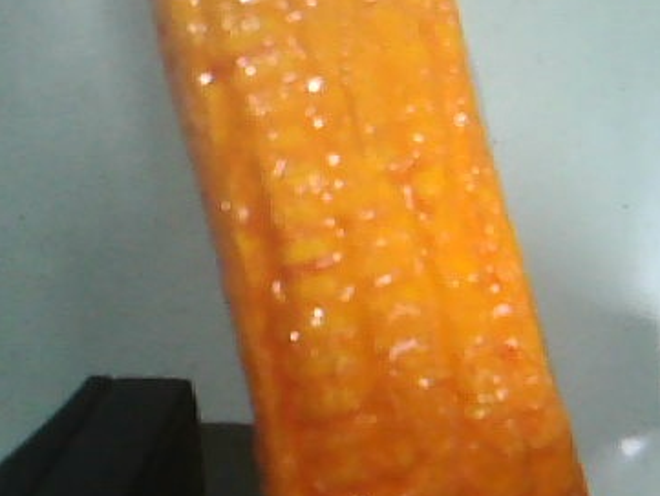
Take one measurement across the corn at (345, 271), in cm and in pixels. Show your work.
Real size ≈ 3.5 cm
Opposite edges: (229, 297), (512, 234)
Apparent size = √((512 - 229)² + (297 - 234)²) = 290 px
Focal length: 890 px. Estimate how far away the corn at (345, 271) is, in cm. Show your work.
Distance = focal length × real size / apparent size = 890 × 3.5 / 290 = 10.7 cm
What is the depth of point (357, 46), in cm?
10.6
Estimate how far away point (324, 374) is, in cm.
10.2
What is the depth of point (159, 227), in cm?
13.9
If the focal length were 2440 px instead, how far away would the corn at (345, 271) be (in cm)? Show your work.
Distance = focal length × real size / apparent size = 2440 × 3.5 / 290 = 29.4 cm
